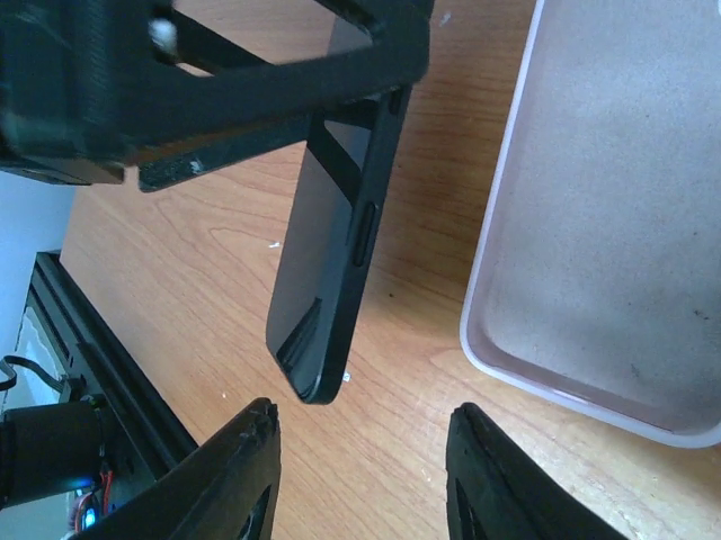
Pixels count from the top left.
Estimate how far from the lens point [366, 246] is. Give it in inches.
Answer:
5 inches
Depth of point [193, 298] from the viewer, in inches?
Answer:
11 inches
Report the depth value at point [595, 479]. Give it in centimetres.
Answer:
13 centimetres
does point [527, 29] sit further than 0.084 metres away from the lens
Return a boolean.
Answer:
True
